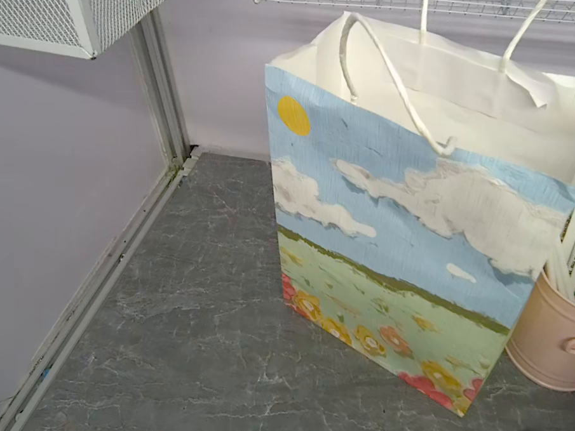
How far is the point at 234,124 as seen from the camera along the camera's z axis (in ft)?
2.258

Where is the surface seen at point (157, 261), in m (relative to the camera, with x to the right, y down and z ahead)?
(-0.160, 0.054, 0.544)

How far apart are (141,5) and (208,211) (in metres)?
0.300

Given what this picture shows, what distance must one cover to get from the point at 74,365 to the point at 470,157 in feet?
1.408

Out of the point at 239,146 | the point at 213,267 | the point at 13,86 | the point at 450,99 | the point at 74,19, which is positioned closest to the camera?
the point at 74,19

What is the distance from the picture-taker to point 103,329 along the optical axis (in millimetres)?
481

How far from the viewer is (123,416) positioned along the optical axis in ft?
1.361

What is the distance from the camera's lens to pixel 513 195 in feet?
0.736

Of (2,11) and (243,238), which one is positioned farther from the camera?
(243,238)

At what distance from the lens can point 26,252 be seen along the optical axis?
0.482 metres

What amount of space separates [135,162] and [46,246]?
0.601 feet

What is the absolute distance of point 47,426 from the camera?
41.4 cm

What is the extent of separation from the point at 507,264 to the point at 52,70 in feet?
1.592

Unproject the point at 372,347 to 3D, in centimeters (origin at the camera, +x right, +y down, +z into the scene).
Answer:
(8.6, 12.2, 42.0)

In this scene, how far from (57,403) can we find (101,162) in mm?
279

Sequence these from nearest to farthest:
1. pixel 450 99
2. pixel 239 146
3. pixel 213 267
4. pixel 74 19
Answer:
pixel 74 19 → pixel 450 99 → pixel 213 267 → pixel 239 146

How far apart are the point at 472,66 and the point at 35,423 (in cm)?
48.3

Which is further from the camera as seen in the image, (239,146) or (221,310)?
(239,146)

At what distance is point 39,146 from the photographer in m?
0.480

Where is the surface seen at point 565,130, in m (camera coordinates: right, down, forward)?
(0.194, -0.055, 0.290)

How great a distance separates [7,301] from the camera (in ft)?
1.533

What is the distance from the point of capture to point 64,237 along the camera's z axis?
532 mm
